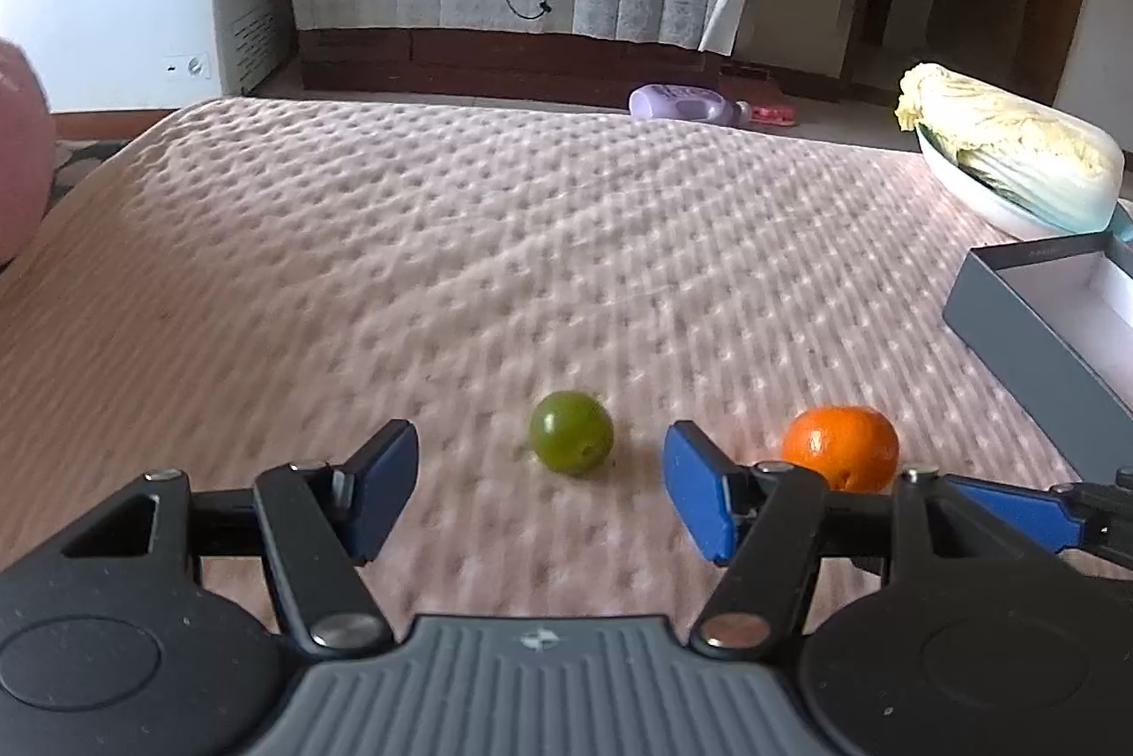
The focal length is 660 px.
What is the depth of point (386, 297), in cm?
28.2
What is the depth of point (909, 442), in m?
0.228
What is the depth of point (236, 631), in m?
0.056
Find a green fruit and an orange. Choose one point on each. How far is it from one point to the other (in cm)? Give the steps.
Green fruit: at (570, 430), depth ≈ 20.3 cm
Orange: at (850, 445), depth ≈ 18.7 cm
Difference in the image plane ≈ 8.8 cm
Depth difference = 20.3 - 18.7 = 1.6 cm
Total distance = sqrt(difference in the image plane^2 + depth difference^2) = sqrt(8.8^2 + 1.6^2) = 8.9 cm
